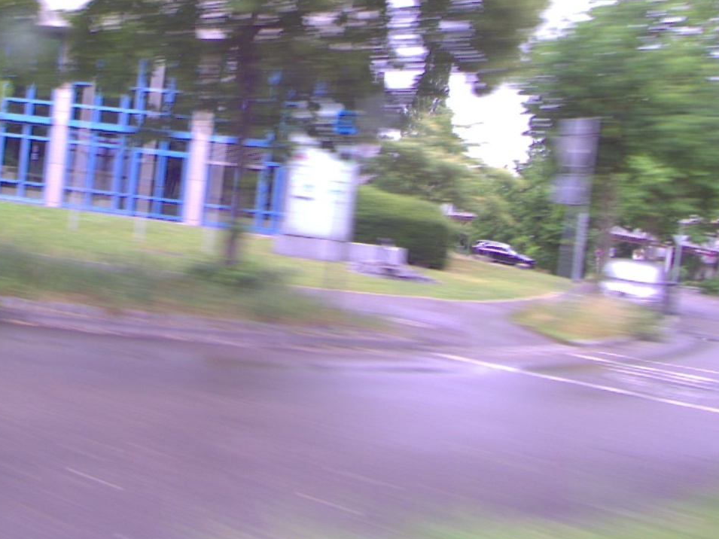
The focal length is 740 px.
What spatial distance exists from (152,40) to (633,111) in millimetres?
11132

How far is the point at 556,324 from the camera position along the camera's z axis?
15061 millimetres

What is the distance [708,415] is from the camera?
9.42 m

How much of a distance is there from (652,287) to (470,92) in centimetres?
1158

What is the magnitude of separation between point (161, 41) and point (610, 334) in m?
10.3

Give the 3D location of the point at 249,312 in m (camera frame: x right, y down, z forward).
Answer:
(-1.53, 0.56, 10.22)

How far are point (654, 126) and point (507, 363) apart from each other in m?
8.84

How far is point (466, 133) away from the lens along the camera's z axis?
1414 inches

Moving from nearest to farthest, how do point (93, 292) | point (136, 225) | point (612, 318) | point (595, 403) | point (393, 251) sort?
1. point (595, 403)
2. point (93, 292)
3. point (612, 318)
4. point (393, 251)
5. point (136, 225)

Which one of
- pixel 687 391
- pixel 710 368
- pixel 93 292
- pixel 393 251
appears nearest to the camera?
pixel 93 292

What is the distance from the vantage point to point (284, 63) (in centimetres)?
1164

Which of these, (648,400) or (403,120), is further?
(403,120)

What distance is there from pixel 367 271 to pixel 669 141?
808cm

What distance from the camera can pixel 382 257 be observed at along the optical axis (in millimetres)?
22847

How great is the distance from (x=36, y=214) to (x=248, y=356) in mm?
16956

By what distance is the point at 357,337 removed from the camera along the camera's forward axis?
10.7 m

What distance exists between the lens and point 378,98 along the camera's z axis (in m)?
11.5

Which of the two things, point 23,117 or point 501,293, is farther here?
point 23,117

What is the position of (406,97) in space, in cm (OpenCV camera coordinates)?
(75, -274, 1237)

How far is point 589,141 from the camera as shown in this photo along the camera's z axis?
15.3 metres

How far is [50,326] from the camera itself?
8807 millimetres

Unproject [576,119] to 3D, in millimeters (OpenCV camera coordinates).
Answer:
(5105, -3482, 18607)
